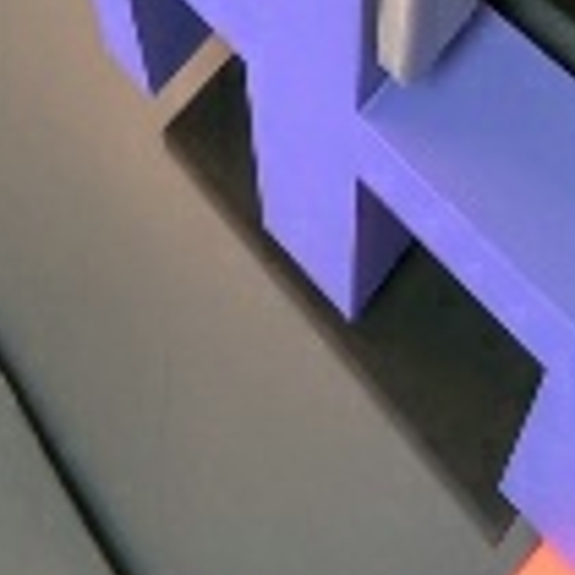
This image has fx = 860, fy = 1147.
Tell me the distance from the viewpoint to pixel (216, 550).
Answer:
~31.2 cm
Estimate how far from the lens pixel (24, 276) is.
Answer:
~36.0 cm
How far would I have to move to get from pixel (24, 276) to pixel (150, 550) in a straight line?
Answer:
~10.0 cm
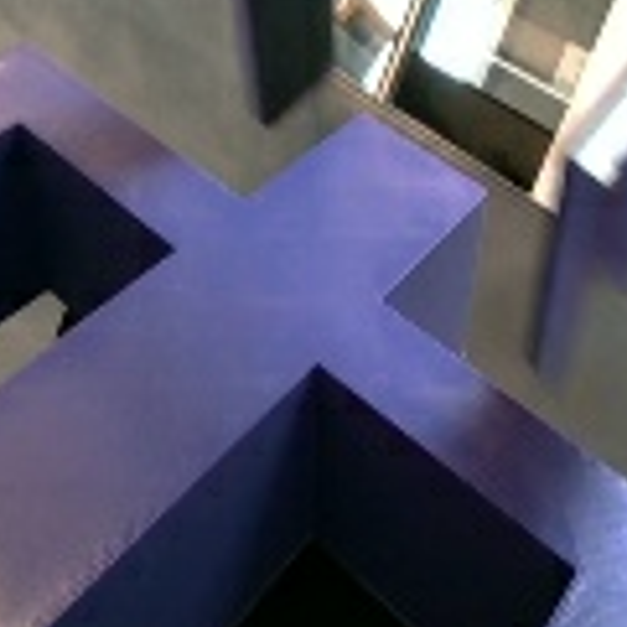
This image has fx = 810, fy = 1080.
Tell me the distance from the viewpoint to pixel (520, 199).
Answer:
~58.8 cm
Estimate how far from the lens pixel (95, 474) is.
Answer:
~14.4 cm
How far would I have to move to get from pixel (152, 541) to pixel (427, 235) in a straight line?
Answer:
~9.0 cm
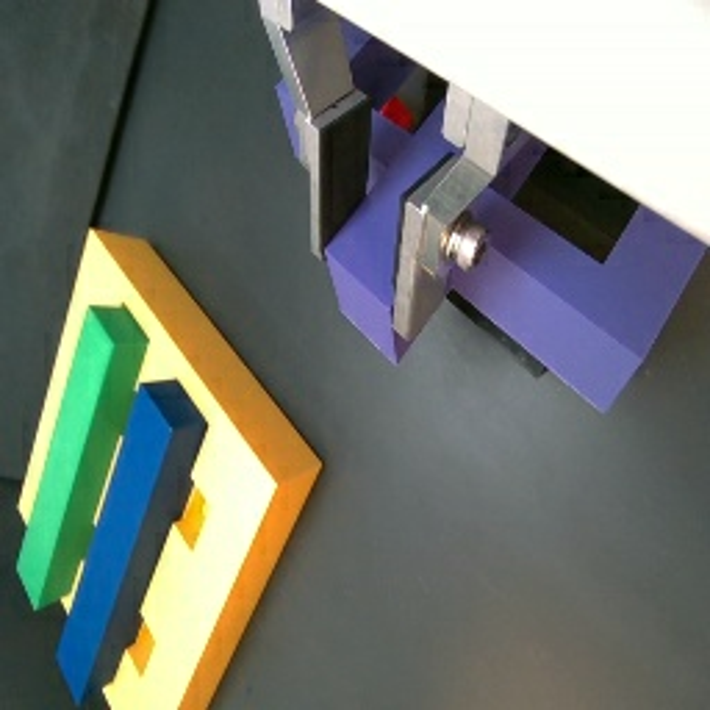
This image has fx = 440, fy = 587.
Tell me the distance from the viewpoint to pixel (248, 600).
Answer:
~31.6 cm
Estimate how far from the lens pixel (550, 675) is.
Answer:
~23.6 cm
How far would I have to move to get from pixel (522, 228) to pixel (650, 647) in a straight line?
Answer:
~17.8 cm
